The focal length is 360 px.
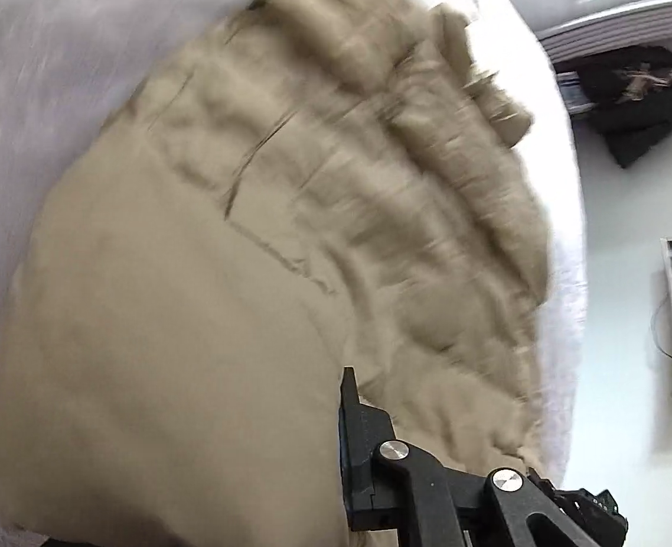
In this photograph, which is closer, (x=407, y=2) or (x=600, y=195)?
(x=407, y=2)

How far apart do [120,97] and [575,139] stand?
2327 mm

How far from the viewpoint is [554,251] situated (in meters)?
0.663

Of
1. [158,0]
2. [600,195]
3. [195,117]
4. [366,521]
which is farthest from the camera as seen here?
[600,195]

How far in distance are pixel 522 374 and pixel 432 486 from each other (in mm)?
381

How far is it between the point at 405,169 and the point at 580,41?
189.9 centimetres

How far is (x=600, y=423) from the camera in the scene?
1121mm

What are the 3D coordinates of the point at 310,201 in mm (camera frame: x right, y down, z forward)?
(-14, -39, 198)

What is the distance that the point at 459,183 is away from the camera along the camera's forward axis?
1.078 feet

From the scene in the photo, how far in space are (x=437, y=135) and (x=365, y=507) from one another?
30.7 cm

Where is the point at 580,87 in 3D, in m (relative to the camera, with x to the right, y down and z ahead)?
(1.281, -0.975, 1.413)

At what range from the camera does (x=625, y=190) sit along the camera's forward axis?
1427 mm

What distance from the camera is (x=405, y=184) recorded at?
264mm

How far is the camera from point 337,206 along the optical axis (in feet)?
0.689

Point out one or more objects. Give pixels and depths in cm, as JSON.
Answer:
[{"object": "beige quilted jacket", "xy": [258, 235], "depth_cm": 16.8}]

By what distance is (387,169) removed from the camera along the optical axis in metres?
0.253

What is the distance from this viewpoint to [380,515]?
0.066m

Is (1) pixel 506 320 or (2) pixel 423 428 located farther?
(1) pixel 506 320
